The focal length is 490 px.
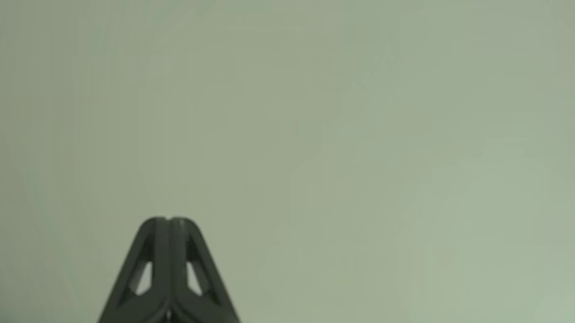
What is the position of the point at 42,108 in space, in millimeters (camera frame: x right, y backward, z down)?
(-302, -564, -71)

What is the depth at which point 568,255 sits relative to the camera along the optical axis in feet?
2.54

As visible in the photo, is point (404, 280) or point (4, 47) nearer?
point (4, 47)

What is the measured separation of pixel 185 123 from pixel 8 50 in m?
0.23

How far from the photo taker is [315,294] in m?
0.79

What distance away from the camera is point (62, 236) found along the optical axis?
0.68 metres

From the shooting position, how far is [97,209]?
2.163ft

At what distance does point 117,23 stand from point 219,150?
7.91 inches

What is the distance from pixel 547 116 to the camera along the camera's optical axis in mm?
644

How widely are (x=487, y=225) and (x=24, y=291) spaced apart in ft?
2.34

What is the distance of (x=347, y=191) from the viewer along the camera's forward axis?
2.233ft

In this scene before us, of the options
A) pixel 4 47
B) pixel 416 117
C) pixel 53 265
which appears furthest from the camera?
pixel 53 265

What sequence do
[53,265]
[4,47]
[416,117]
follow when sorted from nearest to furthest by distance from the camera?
[4,47] < [416,117] < [53,265]

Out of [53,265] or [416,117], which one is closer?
[416,117]

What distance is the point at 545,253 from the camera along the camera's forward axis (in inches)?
30.24

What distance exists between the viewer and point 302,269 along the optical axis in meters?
0.76

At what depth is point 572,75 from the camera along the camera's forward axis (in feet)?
2.03

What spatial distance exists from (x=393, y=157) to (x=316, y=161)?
0.09m

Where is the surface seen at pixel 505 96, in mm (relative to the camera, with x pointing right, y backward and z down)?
(235, -624, -70)

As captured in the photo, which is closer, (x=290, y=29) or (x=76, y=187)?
(x=290, y=29)

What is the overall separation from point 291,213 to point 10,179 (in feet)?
1.31

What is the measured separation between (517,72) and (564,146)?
0.409 feet

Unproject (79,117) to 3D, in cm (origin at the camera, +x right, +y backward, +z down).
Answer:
(-25.7, -57.8, -5.9)
